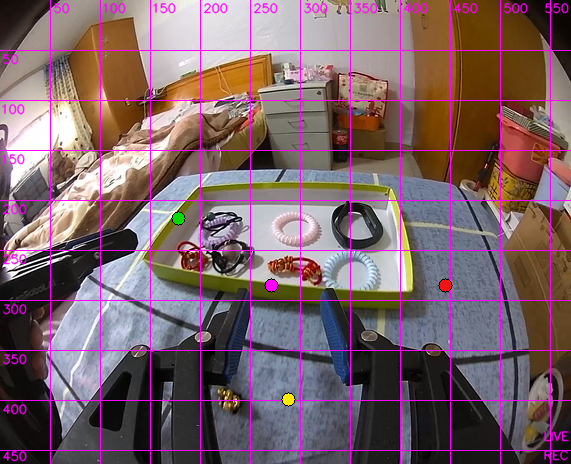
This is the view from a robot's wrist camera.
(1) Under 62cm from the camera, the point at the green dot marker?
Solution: yes
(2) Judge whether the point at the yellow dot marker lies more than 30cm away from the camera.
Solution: no
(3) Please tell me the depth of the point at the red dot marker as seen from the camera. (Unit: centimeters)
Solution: 17.1cm or so.
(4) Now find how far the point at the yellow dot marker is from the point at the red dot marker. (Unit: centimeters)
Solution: Best guess: 17.7cm.
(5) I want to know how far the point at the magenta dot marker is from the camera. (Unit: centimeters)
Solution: Depth: 17.5cm.
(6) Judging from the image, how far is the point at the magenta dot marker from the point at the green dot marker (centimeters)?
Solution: About 17.8cm, straight-line.
